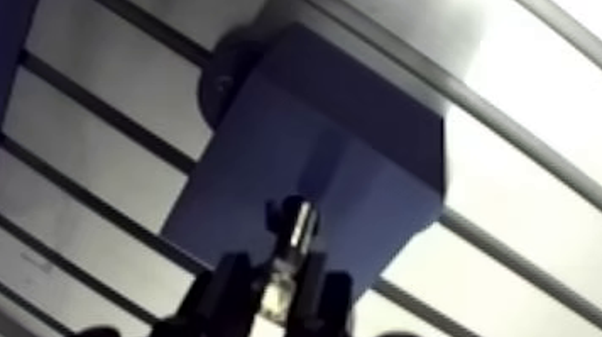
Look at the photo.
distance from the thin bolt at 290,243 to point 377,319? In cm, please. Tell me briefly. distance from the thin bolt at 290,243 to point 377,319 is roughly 14.5cm
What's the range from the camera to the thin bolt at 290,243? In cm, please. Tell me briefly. The thin bolt at 290,243 sits 19.1cm from the camera.
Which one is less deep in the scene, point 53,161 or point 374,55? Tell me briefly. Of point 53,161 and point 374,55, nearest the camera position is point 374,55.
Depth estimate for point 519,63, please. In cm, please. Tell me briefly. The z-distance from the camera to point 519,63 is 24.9cm.
